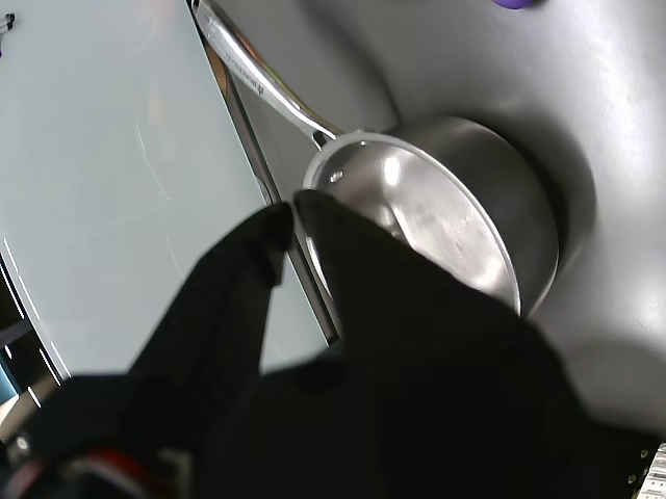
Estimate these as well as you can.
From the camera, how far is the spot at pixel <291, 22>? 425 millimeters
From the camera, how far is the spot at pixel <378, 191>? 418 millimeters
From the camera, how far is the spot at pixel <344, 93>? 423 millimeters
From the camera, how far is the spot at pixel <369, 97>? 400 millimeters
